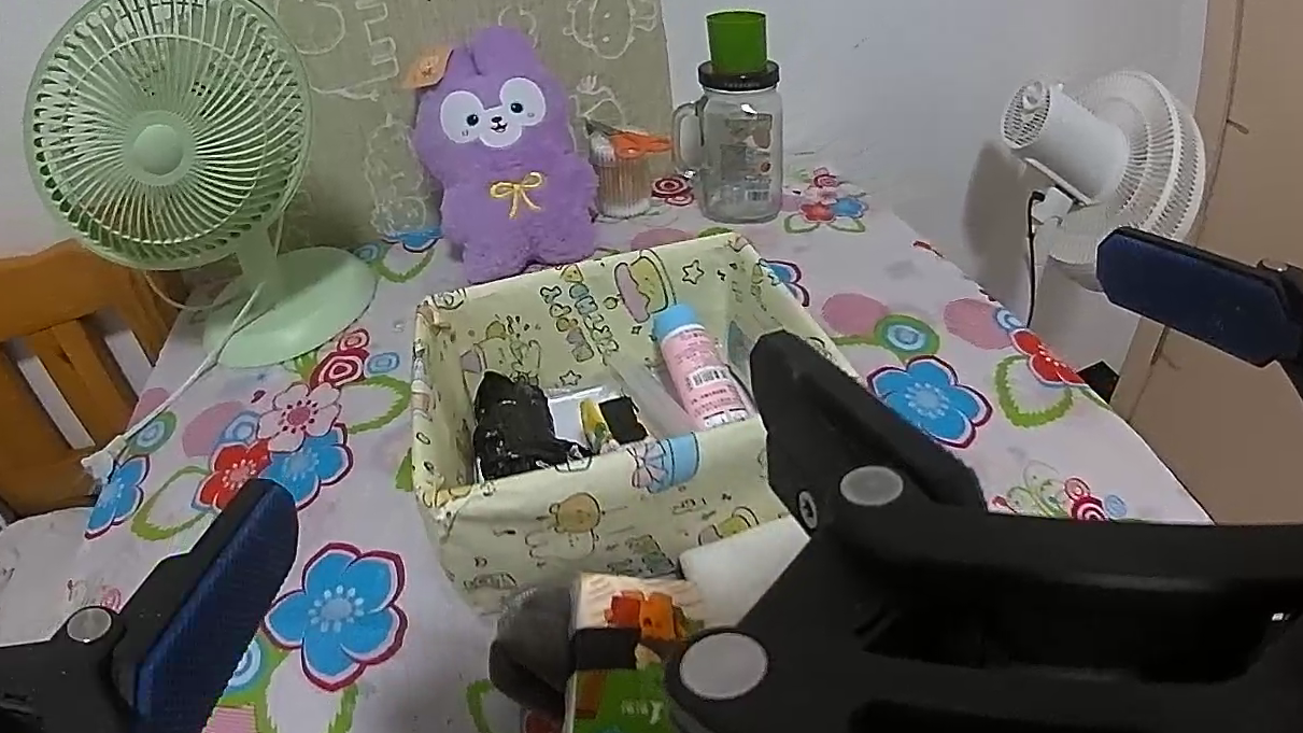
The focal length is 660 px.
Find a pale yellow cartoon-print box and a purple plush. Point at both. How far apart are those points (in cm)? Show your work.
Pale yellow cartoon-print box: pixel (615, 512), depth ~ 26.1 cm
Purple plush: pixel (491, 128), depth ~ 54.6 cm
Difference across the image ~ 24.5 cm
Depth difference = 54.6 - 26.1 = 28.5 cm
Total distance = sqrt(difference across the image**2 + depth difference**2) = sqrt(24.5**2 + 28.5**2) = 37.6 cm
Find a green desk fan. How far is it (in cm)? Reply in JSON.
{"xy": [168, 104], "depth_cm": 36.0}
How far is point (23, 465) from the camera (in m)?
0.688
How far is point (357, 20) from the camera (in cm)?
56.5
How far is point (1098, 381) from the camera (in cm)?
115.0
